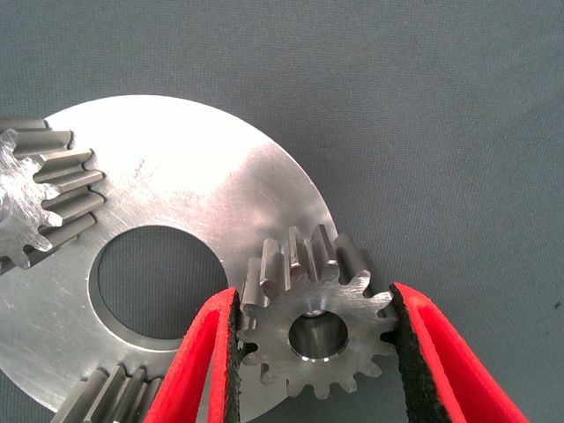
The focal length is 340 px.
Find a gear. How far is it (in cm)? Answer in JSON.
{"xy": [314, 319], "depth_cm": 9.4}
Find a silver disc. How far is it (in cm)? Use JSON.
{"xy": [189, 167], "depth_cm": 11.5}
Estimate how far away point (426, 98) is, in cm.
11.9
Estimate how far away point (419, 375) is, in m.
0.071
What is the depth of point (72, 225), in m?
0.102
